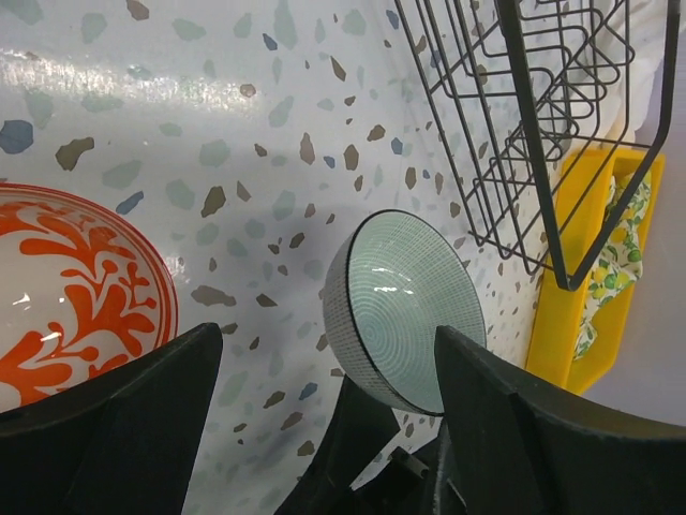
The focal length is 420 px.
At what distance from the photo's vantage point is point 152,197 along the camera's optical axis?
0.22m

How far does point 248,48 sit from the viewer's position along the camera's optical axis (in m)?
0.24

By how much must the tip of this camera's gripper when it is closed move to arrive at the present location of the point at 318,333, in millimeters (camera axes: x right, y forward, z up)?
(-16, 182, -32)

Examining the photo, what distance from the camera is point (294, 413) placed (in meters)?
0.33

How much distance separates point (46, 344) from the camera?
0.19 m

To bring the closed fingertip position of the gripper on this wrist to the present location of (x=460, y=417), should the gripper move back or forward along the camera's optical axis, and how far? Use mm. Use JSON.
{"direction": "back", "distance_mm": 36}

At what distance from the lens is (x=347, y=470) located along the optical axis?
259 mm

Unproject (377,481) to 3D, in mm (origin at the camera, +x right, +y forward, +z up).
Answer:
(19, 287, -152)

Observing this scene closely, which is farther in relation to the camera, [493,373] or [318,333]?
[318,333]

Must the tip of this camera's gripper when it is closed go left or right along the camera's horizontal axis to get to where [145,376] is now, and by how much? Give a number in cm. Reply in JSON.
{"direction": "left", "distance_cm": 3.8}

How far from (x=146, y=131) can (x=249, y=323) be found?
13.5 centimetres

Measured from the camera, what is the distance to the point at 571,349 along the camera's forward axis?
0.57 m

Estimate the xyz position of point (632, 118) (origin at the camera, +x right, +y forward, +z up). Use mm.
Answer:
(429, 626, 216)

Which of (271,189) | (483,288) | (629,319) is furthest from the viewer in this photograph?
(629,319)

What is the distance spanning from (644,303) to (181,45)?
0.79 metres

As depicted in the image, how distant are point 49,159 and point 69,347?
0.09 m

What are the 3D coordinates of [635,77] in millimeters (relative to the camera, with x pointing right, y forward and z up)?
(373, 541, 240)

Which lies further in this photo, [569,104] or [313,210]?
[569,104]

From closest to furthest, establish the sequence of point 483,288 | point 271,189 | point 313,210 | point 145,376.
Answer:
1. point 145,376
2. point 271,189
3. point 313,210
4. point 483,288

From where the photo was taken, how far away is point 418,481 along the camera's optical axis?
27.2 cm

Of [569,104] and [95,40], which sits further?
[569,104]

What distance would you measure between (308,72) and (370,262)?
0.13 m

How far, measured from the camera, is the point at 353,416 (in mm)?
253

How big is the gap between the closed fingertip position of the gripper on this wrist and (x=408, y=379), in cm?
10.8

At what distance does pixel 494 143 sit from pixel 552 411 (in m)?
0.30

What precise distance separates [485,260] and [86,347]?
39.8 cm

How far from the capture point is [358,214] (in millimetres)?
328
